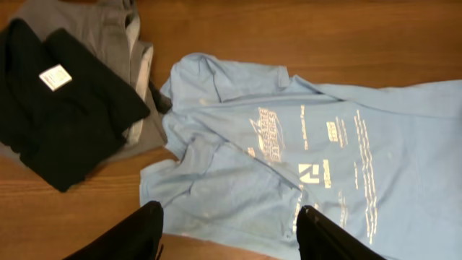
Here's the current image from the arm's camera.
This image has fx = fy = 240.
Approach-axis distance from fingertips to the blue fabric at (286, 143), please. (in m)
0.346 m
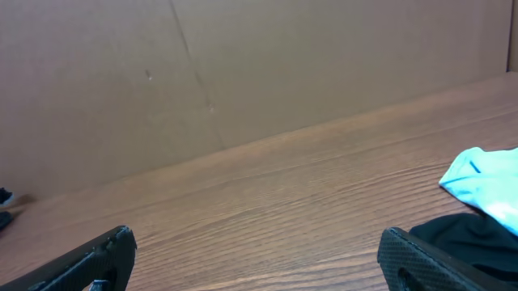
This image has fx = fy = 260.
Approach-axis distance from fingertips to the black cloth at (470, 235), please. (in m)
0.130 m
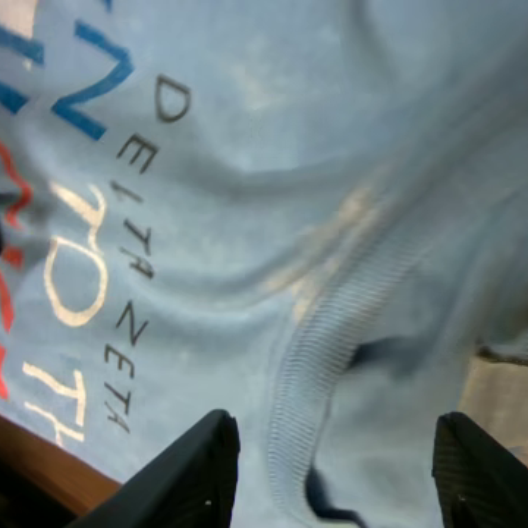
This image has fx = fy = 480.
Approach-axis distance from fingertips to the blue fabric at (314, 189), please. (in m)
0.061 m
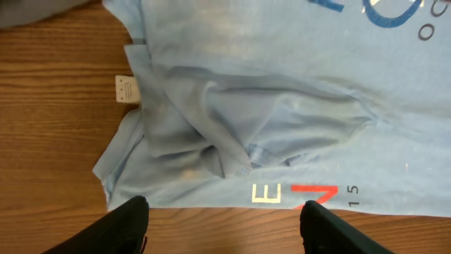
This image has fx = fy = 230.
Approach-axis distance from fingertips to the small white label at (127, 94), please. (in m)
0.144 m
